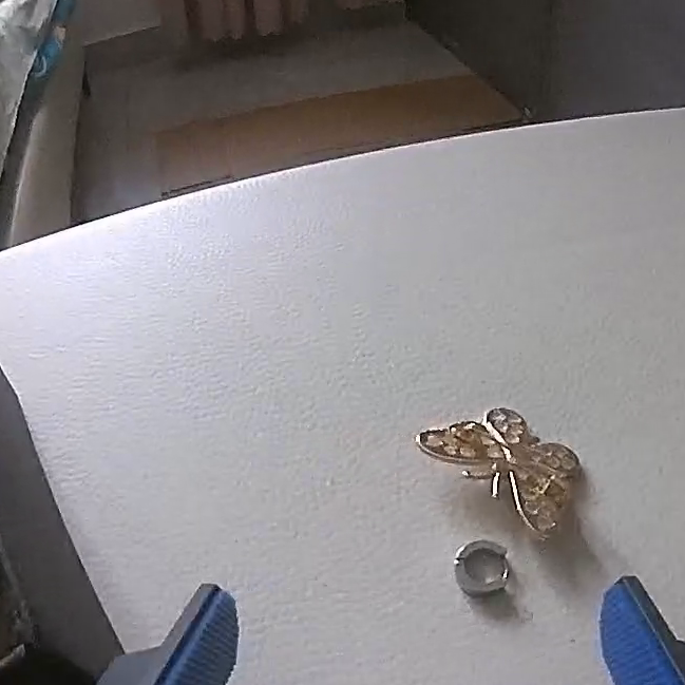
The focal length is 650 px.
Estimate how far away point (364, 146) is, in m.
1.089
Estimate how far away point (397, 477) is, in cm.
16.2
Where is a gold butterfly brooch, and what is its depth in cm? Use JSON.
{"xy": [506, 468], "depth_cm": 15.9}
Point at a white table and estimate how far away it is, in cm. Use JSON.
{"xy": [527, 286], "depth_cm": 20.5}
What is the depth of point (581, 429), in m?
0.172
